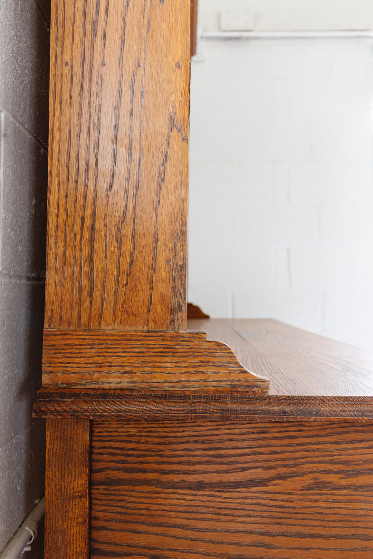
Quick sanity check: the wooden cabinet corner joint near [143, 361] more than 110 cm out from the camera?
no
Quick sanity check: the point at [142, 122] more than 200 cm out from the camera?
no
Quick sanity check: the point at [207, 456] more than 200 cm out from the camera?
no
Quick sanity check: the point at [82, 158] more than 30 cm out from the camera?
yes
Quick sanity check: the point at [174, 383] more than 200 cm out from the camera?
no
